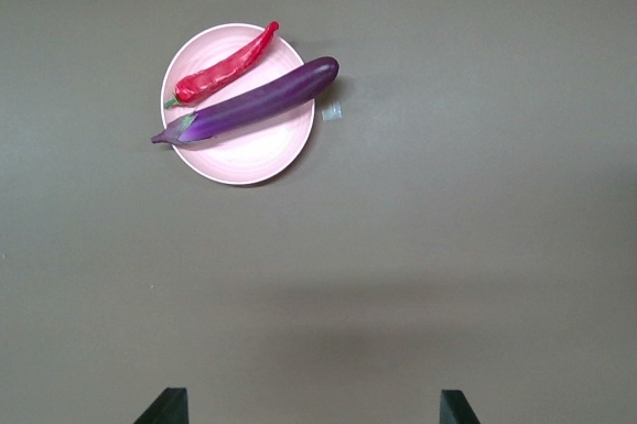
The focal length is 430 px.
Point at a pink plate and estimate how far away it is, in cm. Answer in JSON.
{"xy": [249, 154], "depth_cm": 55.9}
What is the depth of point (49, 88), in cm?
57.3
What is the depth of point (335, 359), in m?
0.591
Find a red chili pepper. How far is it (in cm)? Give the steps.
Pixel: (193, 88)
Endpoints: (165, 106), (271, 39)
Apparent size = sqrt((271 - 165)**2 + (106 - 39)**2) = 125 px
Actual size ~ 15.9 cm
Depth = focal length * actual size / apparent size = 430 * 15.9 / 125 = 54.7 cm
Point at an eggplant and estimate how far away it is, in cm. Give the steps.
Pixel: (299, 86)
Endpoints: (166, 142), (338, 69)
Apparent size = sqrt((338 - 166)**2 + (142 - 69)**2) = 187 px
Actual size ~ 23.1 cm
Depth = focal length * actual size / apparent size = 430 * 23.1 / 187 = 53.1 cm
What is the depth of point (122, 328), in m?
0.611
